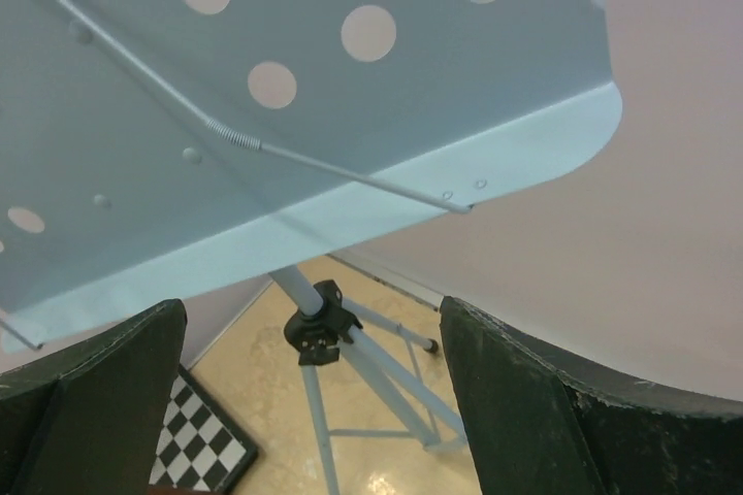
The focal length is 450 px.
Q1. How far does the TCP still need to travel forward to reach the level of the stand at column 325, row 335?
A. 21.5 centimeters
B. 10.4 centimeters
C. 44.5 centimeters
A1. B.

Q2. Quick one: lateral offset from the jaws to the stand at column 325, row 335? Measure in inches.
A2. Right: 0.4 inches

